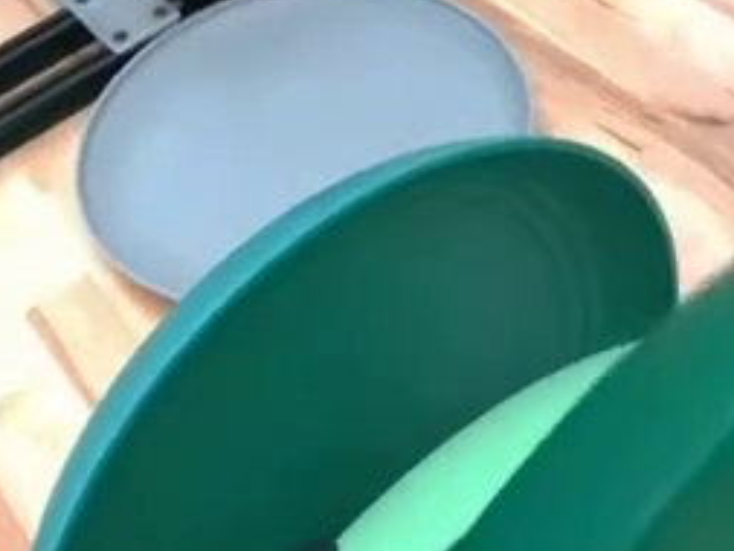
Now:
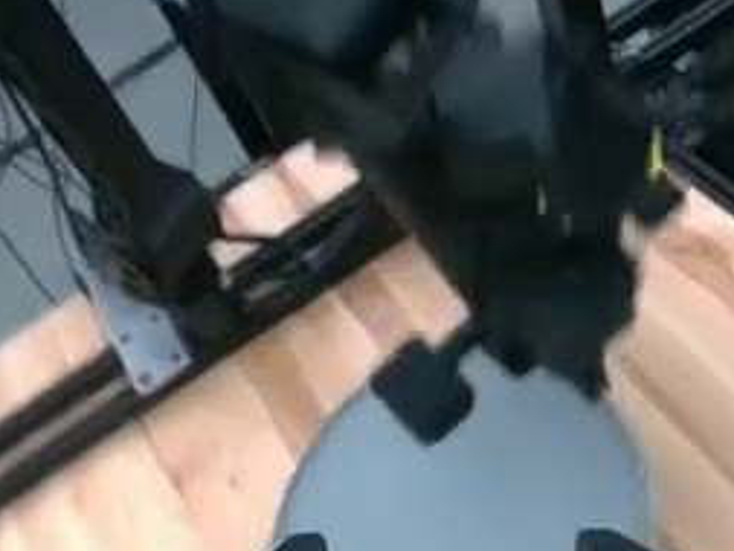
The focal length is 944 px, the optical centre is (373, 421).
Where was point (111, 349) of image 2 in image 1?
[64, 12]
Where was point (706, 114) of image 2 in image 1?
out of view
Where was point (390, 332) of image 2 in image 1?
out of view
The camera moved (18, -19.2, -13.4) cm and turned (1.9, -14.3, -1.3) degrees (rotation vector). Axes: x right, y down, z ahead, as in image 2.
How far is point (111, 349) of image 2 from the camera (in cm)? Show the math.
Match in image 1: (64, 12)
Lens distortion: small
Without the rotation = (64, 12) rotated by (-1.9, 14.3, 1.3) degrees = (321, 63)
Disparity in y = 63 − 349 = -286 px
Pixels from centre = 63 − 421 = -358 px
Depth = (focal length × move down − pixels from centre × move ahead) / disparity = (944 × (-19.2) − (-358) × (-13.4)) / (-286) = (-18124.8 − 4797.2) / (-286) = -22922 / (-286) = 80.1 cm
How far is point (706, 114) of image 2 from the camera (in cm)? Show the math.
Match in image 1: out of view, so can't triangulate
Depth ≈ 89.7 cm
